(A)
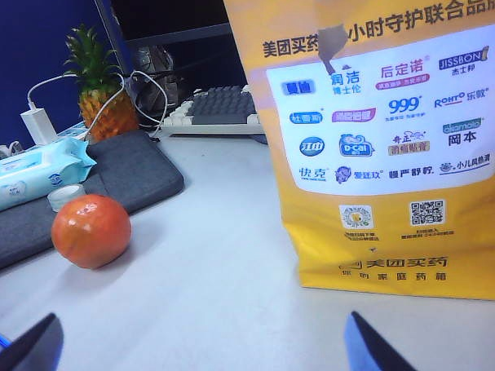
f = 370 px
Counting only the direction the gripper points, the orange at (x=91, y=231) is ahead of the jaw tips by 22.4 cm.
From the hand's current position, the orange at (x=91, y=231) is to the left.
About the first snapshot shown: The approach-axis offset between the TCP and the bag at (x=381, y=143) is 12.9 cm.
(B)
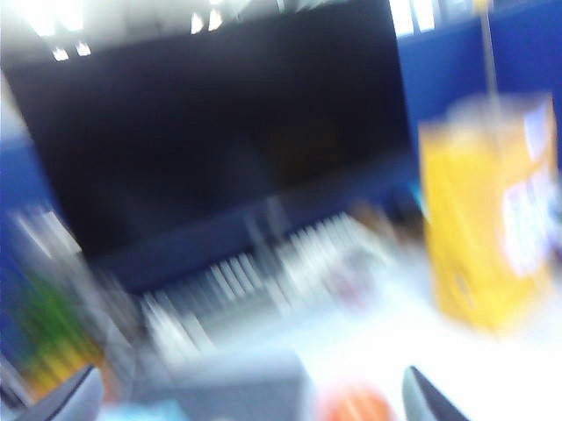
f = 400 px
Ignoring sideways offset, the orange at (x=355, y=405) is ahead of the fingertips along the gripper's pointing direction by 17.5 cm.
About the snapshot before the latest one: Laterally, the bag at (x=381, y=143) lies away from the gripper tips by 8.7 cm to the right.
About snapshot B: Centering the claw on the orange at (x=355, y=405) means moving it 7.0 cm to the right and 26.0 cm down.
